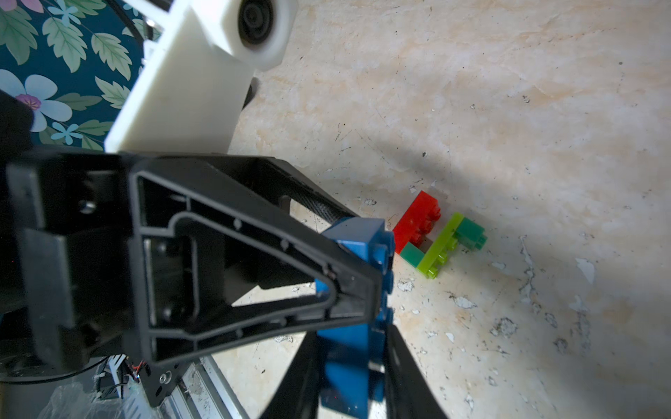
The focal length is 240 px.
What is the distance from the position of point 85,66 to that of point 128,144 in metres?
0.555

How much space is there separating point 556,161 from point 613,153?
42mm

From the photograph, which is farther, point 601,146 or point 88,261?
point 601,146

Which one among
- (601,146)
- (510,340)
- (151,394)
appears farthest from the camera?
(151,394)

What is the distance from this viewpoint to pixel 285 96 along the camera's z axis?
1.414 feet

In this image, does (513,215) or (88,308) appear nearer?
(88,308)

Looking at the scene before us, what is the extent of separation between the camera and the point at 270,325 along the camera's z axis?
0.077m

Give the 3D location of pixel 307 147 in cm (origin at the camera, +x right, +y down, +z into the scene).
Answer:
(-5.9, -8.1, 36.1)

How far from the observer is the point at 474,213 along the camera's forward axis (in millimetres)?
240

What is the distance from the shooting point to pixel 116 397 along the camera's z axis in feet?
1.052

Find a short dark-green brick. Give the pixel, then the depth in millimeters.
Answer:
(412, 252), 220 millimeters

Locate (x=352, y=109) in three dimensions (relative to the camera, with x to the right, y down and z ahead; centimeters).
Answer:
(1.0, -13.3, 35.5)

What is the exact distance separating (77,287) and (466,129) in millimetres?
318

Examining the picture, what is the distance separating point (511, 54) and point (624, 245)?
8.95 inches

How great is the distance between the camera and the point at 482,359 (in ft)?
0.651

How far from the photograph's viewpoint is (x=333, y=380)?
83mm

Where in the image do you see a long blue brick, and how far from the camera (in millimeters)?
[354, 362], 80 millimeters

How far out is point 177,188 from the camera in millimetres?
67

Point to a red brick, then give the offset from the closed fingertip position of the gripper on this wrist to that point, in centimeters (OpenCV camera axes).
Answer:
[417, 218], offset (6.9, -3.8, 13.4)

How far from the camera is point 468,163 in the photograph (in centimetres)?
26.0
